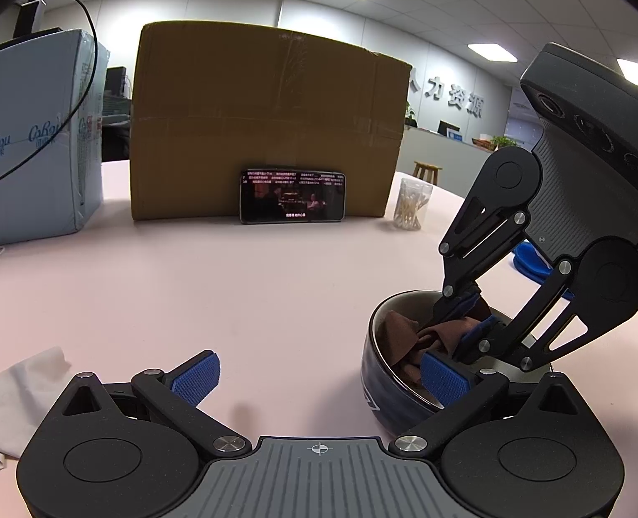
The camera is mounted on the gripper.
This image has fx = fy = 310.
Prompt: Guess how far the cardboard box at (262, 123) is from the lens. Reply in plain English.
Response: The depth of the cardboard box at (262, 123) is 15.6 in.

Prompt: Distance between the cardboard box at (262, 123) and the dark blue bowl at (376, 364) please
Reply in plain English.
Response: Measured point to point, the cardboard box at (262, 123) and the dark blue bowl at (376, 364) are 14.4 in apart.

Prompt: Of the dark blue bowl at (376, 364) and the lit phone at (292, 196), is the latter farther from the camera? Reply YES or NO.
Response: YES

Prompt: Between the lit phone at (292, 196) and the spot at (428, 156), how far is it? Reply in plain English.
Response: The actual distance between the spot at (428, 156) and the lit phone at (292, 196) is close to 119.8 in.

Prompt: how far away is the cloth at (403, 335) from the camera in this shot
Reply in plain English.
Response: The distance between the lens and the cloth at (403, 335) is 6.7 in.

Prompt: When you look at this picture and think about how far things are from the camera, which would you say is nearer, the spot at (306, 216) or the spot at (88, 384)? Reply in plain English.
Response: Between the spot at (306, 216) and the spot at (88, 384), the one closer to the camera is the spot at (88, 384).

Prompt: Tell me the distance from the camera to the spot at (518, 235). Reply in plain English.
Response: Looking through the camera, the spot at (518, 235) is about 5.9 in away.

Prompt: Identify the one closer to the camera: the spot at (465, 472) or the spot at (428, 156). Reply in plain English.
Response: Between the spot at (465, 472) and the spot at (428, 156), the one closer to the camera is the spot at (465, 472).

